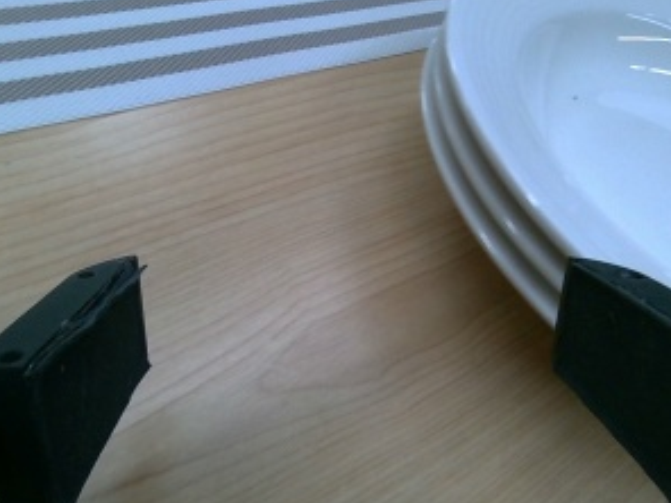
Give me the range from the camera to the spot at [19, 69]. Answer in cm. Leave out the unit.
17.1
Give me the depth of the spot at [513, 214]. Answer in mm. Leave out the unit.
125
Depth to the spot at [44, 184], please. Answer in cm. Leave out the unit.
14.7
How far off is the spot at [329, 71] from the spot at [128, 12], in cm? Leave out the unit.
9.0
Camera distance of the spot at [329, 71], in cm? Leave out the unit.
21.4
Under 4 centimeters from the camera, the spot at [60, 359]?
no
